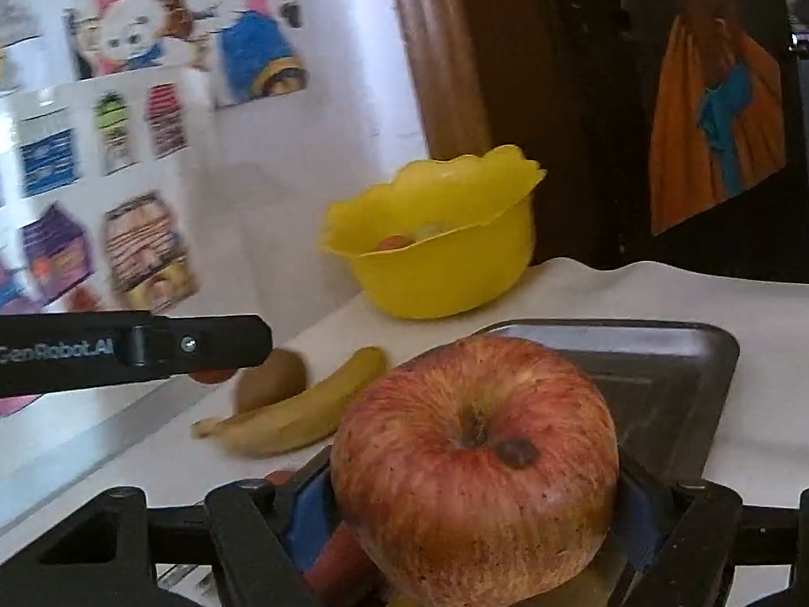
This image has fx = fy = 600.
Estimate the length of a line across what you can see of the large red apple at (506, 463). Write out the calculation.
Actual span ≈ 5.4 cm
Endpoints: (346, 527), (613, 422)
Span in pixels = sqrt((613 - 346)^2 + (527 - 422)^2) = 287 px
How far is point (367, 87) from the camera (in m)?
0.64
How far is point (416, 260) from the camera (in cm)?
46.7
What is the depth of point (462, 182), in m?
0.60
